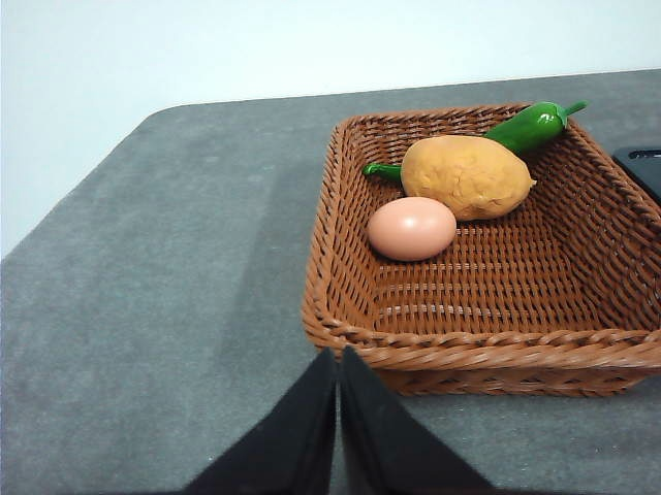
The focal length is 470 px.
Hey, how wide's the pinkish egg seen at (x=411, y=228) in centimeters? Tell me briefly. 5.8 cm or so.
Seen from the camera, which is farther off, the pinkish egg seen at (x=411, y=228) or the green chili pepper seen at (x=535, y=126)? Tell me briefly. It's the green chili pepper.
